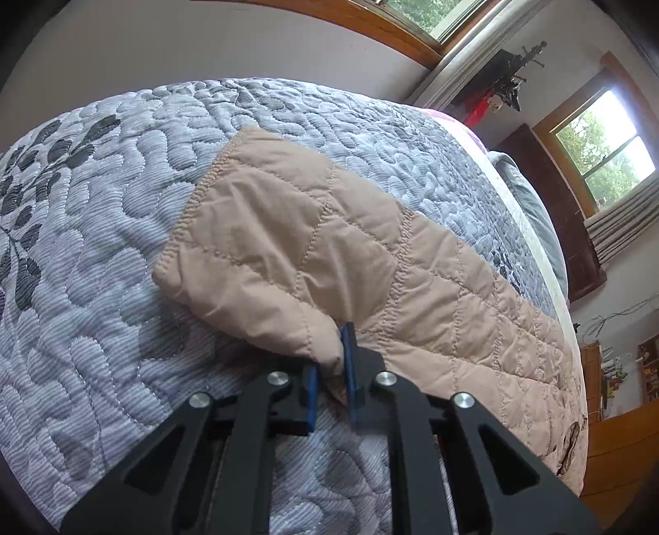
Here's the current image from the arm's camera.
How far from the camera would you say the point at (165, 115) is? about 0.140 m
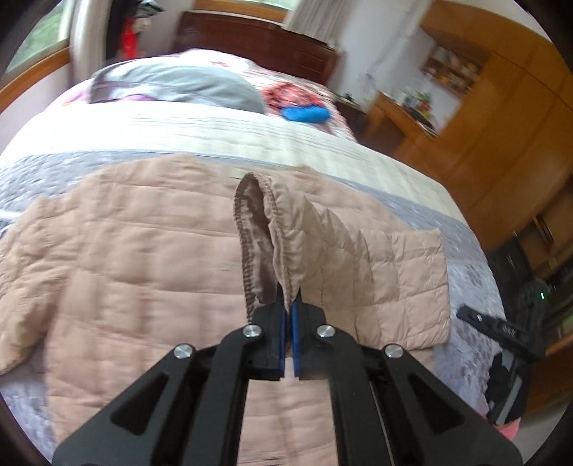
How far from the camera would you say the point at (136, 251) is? about 0.186 m
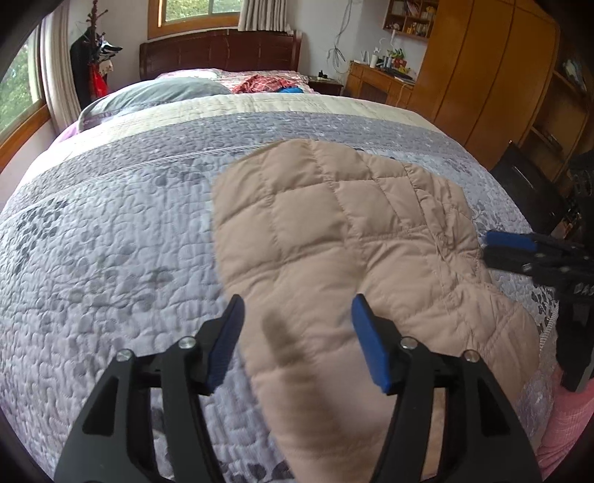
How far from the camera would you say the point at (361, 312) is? about 0.102 m
